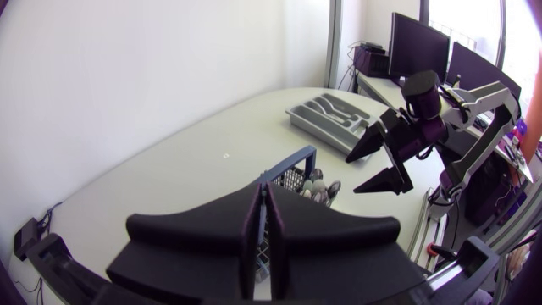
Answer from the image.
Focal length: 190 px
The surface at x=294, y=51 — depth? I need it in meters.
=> The surface at x=294, y=51 sits about 1.071 m away.
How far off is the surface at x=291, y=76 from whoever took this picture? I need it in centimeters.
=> It's about 115.8 cm away.
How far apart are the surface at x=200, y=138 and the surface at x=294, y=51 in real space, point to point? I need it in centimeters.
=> About 77.1 cm, straight-line.
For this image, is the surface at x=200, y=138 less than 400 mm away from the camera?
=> No
